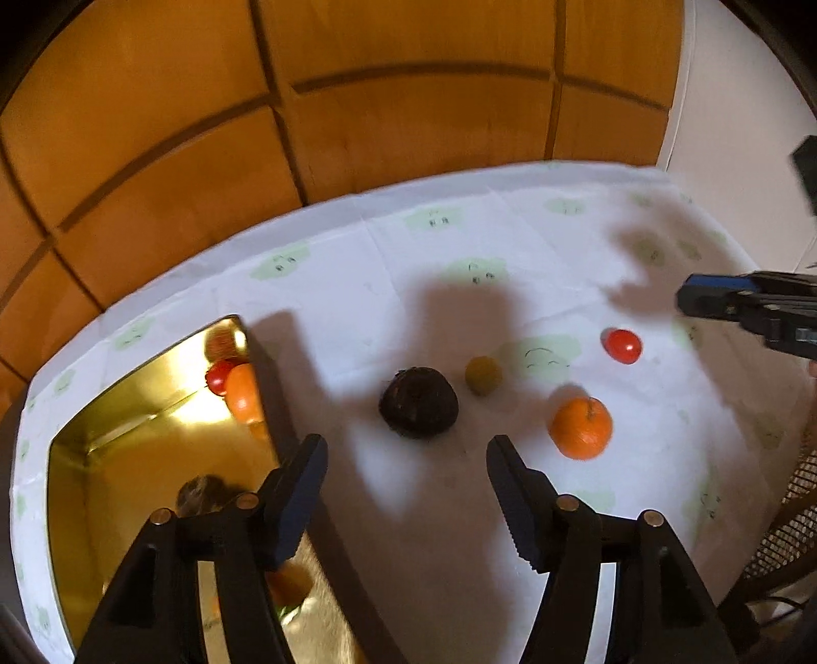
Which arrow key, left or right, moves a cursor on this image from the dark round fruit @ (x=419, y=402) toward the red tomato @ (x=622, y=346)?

right

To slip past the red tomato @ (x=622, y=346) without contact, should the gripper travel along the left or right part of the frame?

left

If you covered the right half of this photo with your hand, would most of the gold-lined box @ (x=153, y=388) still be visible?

yes

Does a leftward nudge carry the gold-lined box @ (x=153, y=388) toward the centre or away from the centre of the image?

away from the centre

